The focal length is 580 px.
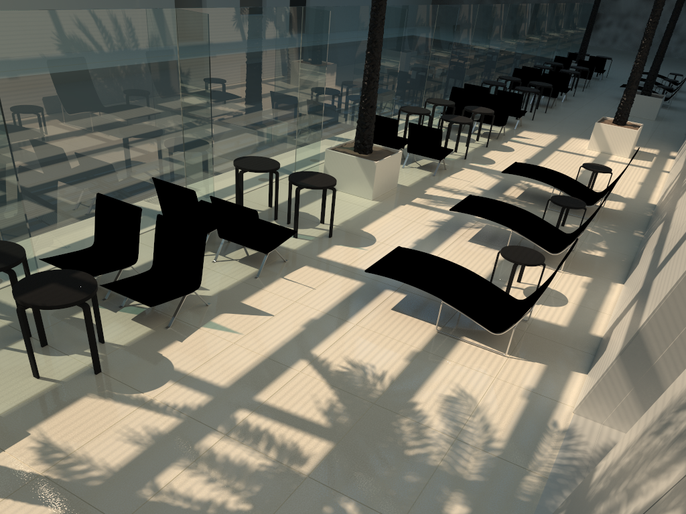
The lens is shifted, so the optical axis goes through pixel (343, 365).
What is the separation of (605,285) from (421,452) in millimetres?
4678

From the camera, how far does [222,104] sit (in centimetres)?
846

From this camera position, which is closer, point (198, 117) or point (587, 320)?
point (587, 320)

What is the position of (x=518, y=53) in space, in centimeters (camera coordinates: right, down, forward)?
(608, -1079, 2021)

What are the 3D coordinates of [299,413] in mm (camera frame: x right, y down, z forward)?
(-392, 427, 5222)

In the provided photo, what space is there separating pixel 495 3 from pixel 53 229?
141ft

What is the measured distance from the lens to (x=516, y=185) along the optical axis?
11522 millimetres

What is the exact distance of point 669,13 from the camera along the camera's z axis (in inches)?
1433

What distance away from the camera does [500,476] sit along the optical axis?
481 cm

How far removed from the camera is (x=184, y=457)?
4.64m

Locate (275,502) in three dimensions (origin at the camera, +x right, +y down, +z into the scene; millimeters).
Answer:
(-507, 1021, 4357)

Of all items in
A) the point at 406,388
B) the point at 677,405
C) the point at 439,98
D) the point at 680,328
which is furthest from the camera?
the point at 439,98

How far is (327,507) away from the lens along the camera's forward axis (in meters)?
4.36

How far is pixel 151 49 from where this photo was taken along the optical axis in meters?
7.05

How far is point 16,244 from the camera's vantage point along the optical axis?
5.70 metres

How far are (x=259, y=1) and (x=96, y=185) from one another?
78.3ft

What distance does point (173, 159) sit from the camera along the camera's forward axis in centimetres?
802

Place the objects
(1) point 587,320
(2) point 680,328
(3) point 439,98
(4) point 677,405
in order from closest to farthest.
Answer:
(4) point 677,405 → (2) point 680,328 → (1) point 587,320 → (3) point 439,98

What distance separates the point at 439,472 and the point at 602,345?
290 cm

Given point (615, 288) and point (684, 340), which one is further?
point (615, 288)

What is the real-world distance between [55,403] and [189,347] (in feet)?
4.49

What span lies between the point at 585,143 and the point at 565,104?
5.60 metres

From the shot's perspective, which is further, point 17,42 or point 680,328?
point 17,42
